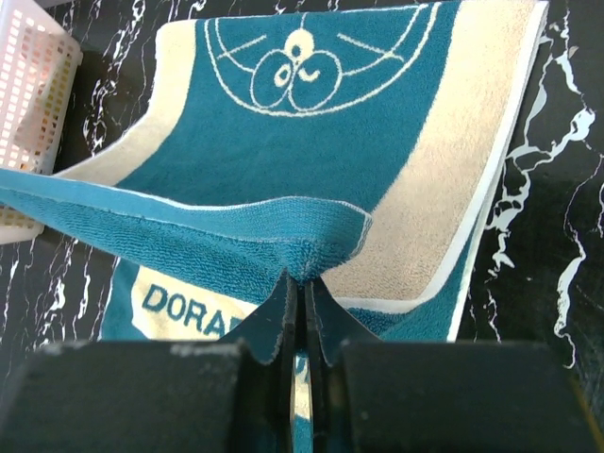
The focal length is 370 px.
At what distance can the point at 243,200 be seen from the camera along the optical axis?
0.323 metres

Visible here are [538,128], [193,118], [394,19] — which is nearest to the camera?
[538,128]

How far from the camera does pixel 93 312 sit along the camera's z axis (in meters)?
0.426

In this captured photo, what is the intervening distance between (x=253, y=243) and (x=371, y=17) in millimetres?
238

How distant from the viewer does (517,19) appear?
24.6cm

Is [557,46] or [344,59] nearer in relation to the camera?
[557,46]

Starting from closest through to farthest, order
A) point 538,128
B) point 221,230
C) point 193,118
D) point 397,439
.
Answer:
point 397,439
point 221,230
point 538,128
point 193,118

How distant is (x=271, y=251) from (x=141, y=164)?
298mm

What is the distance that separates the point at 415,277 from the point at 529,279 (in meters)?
0.069

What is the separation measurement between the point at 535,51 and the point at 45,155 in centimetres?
54.8

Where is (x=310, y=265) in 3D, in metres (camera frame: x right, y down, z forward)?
(0.002, 0.012, 0.130)

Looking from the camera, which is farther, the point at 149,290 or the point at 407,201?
the point at 149,290

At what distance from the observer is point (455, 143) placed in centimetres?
25.3

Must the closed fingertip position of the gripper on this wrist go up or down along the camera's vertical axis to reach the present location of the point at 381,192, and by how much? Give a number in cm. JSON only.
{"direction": "up", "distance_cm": 4.8}

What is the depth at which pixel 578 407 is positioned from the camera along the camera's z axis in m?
0.030

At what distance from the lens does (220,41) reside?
1.191ft

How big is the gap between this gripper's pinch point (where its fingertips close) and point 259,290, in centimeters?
2.6

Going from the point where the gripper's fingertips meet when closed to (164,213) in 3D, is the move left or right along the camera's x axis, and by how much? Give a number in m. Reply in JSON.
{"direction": "left", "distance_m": 0.068}

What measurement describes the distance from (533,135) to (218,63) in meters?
0.286

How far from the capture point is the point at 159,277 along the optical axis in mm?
372

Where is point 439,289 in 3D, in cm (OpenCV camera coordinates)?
(8.5, 3.8, 23.6)

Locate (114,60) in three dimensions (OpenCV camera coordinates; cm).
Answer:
(-24.6, -21.8, 47.0)

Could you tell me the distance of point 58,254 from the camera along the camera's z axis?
475mm

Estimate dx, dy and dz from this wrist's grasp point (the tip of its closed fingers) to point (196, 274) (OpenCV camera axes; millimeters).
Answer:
(-52, 2, 34)

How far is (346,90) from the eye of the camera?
295 mm

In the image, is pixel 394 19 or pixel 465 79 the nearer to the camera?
pixel 465 79

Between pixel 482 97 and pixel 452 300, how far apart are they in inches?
5.47
